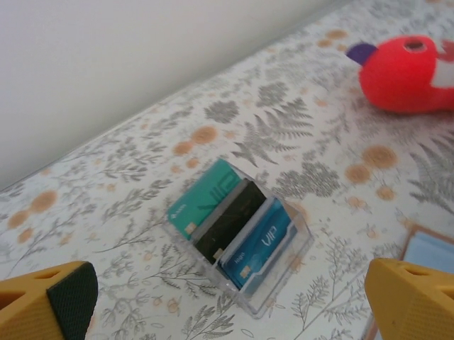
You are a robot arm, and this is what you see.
How far is the card at (186, 214) from the end of the gripper fingers (cm)? 19.4 cm
How far am I from the red plush at (406, 72), measured at the fingertips (cm)? 35.5 cm
